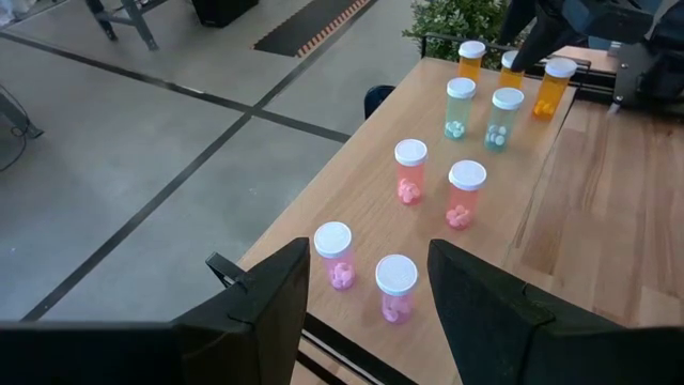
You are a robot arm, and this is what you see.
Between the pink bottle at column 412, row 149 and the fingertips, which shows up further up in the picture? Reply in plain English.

In the picture, the pink bottle at column 412, row 149 appears further up.

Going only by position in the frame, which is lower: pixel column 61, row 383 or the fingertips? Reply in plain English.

In the frame, pixel column 61, row 383 appears lower than the fingertips.

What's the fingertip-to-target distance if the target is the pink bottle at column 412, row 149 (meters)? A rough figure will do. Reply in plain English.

It measures 0.19m.

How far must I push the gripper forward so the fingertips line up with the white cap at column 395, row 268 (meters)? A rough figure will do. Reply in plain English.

The white cap at column 395, row 268 is 0.10m ahead.

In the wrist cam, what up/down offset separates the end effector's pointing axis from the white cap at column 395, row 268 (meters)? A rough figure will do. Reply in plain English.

Just 0.06m down.

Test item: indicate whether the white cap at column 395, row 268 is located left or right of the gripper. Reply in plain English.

right

